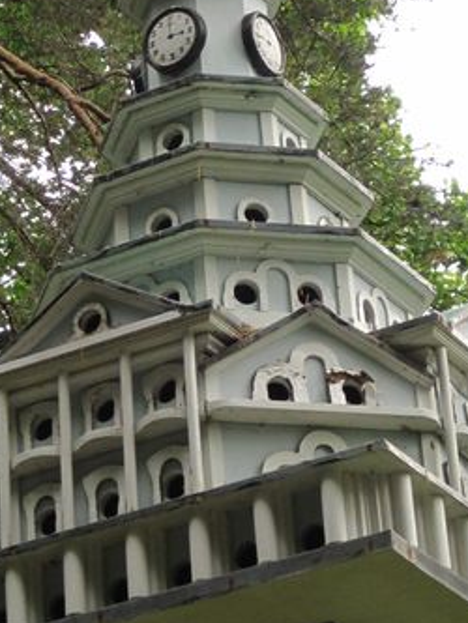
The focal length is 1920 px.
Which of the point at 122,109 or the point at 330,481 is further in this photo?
the point at 122,109

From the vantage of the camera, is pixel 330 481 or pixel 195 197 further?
pixel 195 197

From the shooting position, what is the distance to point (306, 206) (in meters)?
7.34

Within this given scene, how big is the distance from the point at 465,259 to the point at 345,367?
486 inches

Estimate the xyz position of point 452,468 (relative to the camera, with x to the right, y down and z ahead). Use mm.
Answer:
(727, 524, 6381)

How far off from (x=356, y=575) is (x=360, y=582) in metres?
0.06

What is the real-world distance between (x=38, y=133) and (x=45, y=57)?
4.95 ft

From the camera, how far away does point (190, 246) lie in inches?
271

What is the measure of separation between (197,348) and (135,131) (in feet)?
5.21

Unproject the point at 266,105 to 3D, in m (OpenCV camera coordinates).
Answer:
(0.13, -0.81, 7.58)

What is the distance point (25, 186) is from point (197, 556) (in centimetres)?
564

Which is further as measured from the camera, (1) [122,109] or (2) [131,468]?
(1) [122,109]

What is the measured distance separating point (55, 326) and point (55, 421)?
1.14 ft

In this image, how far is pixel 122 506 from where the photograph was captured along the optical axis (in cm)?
637

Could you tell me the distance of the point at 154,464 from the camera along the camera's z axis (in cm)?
641

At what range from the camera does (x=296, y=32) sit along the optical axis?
483 inches

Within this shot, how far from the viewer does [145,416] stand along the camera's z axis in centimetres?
639

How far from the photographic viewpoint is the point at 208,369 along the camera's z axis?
6.35m

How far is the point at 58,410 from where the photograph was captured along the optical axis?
6.57m

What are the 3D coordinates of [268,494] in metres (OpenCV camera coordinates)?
(0.10, 0.55, 5.77)

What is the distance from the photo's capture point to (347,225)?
24.7 feet
